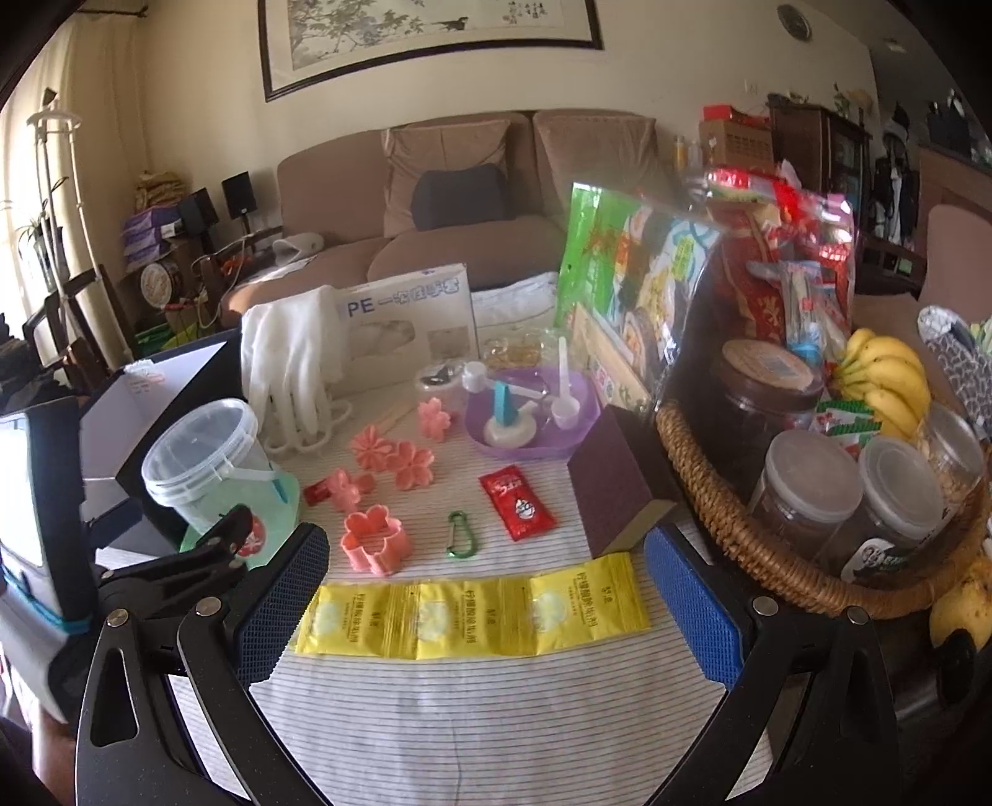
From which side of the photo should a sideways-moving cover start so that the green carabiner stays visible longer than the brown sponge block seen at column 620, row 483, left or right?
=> right
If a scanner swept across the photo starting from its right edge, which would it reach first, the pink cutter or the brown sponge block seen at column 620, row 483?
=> the brown sponge block
